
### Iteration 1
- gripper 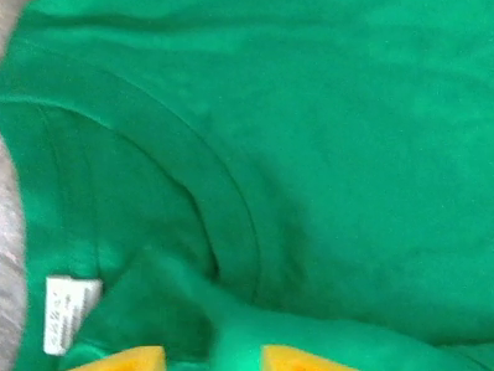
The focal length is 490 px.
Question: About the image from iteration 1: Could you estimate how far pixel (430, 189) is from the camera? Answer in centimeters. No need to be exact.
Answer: It's about 24 cm away.

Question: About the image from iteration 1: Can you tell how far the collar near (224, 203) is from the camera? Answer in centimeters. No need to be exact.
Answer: Roughly 20 cm from the viewpoint.


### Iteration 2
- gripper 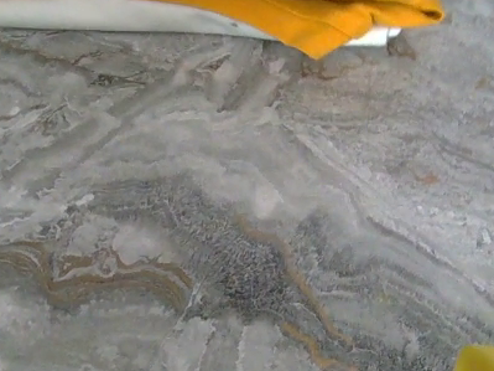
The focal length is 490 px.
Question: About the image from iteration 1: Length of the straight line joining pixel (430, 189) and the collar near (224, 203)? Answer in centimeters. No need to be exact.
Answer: I get 11 cm.

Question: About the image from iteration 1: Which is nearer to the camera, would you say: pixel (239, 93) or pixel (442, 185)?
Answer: Should be pixel (239, 93).

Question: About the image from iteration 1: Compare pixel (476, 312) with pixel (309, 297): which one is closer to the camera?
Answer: Pixel (309, 297), I think.

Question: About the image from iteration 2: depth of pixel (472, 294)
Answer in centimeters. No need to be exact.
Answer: 17 cm from the camera.

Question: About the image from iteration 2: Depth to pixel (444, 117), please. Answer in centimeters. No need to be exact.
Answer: I'd say 22 cm.

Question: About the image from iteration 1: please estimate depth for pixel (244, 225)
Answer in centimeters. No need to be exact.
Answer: I'd estimate 21 cm.

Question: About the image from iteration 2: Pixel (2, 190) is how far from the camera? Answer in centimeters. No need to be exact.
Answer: Approximately 20 cm.

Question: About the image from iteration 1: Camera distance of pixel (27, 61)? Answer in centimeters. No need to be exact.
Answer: That's 17 cm.

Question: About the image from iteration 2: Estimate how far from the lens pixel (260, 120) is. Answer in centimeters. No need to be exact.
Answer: Maybe 22 cm.

